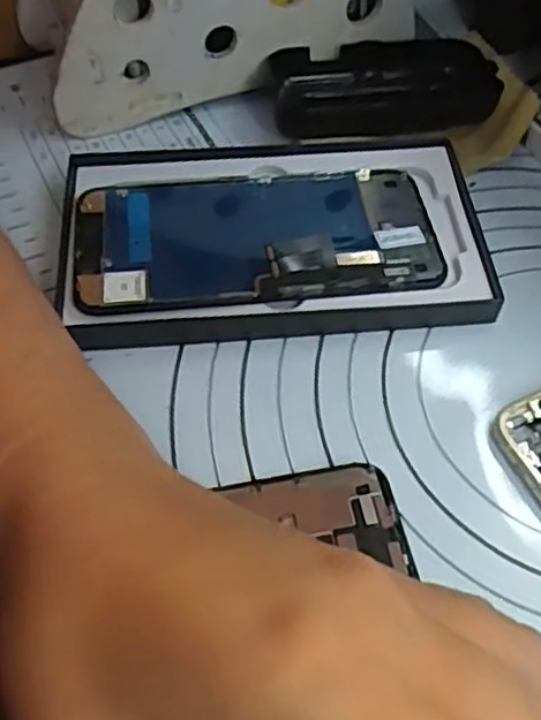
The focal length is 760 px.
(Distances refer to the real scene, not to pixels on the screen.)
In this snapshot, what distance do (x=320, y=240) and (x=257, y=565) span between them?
0.521 ft

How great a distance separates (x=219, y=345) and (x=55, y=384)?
0.291ft

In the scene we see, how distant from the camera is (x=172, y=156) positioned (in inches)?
13.29

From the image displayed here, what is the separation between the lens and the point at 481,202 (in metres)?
0.342

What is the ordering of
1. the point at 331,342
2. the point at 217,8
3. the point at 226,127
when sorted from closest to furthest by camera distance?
the point at 331,342 < the point at 217,8 < the point at 226,127

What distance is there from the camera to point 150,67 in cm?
34.6

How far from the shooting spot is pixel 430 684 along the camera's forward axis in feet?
0.484

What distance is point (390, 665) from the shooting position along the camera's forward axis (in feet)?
0.483

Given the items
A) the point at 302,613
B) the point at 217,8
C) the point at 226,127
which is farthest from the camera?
the point at 226,127

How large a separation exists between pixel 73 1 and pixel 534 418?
10.16 inches

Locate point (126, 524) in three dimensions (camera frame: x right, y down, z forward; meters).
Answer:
(-0.032, 0.037, 0.175)

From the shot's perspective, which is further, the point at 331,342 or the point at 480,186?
the point at 480,186

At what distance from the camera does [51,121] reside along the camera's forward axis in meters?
0.359

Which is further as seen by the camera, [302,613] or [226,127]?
[226,127]

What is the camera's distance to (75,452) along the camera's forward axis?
7.58 inches

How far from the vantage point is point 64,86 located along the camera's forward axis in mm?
336

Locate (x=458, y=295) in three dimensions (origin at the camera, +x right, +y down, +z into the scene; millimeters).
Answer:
(74, -26, 292)

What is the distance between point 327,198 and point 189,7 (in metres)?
0.132

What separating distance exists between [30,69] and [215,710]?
0.338m

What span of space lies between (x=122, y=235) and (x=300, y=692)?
0.232 m

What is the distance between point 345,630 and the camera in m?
0.149

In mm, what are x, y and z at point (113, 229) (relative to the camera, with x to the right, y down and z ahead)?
(-66, -56, 329)

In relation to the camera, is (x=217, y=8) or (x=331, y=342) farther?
(x=217, y=8)
